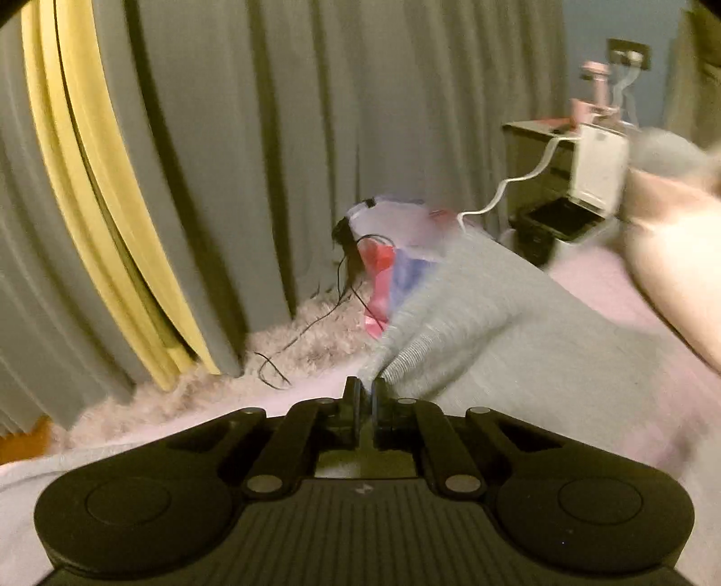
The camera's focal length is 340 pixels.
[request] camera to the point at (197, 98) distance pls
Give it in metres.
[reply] 0.549 m.
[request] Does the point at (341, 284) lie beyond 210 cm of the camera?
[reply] Nope.
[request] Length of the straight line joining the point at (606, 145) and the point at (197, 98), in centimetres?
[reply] 92.0 cm.
